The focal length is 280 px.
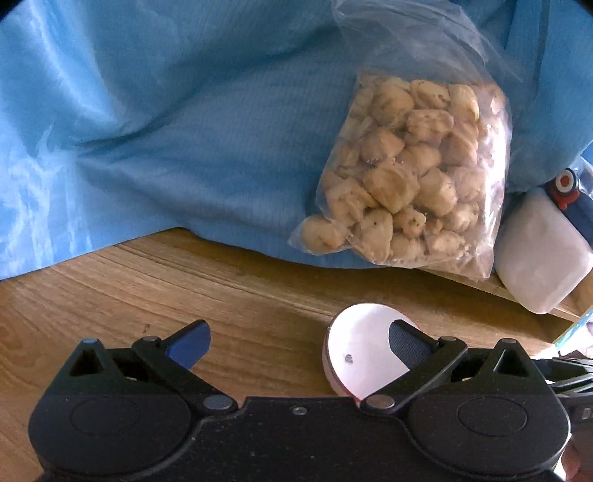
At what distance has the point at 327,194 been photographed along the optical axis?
172 millimetres

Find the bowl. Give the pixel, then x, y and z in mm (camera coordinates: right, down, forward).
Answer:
(361, 352), at (49, 76, 204)

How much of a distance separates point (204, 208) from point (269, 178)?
0.060 meters

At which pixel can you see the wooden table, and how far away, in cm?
(148, 296), 19.6 cm

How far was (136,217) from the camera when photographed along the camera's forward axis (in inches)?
8.77

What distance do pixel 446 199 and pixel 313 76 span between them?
0.521 ft

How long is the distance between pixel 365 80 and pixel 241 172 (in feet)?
0.417

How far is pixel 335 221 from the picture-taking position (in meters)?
0.168

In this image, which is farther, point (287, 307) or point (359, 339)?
point (287, 307)

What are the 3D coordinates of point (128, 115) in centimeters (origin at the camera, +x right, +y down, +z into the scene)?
(-14.7, -12.1, 18.3)

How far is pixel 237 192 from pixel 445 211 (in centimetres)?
15.3

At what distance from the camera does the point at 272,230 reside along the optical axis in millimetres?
206

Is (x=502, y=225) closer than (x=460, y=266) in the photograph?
No

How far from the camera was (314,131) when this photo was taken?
23.0cm

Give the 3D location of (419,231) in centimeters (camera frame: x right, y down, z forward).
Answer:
(7.5, -1.5, 16.1)

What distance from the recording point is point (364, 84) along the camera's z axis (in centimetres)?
16.9

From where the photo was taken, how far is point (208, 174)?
0.218 meters

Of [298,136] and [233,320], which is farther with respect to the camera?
[298,136]

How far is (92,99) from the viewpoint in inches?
5.85
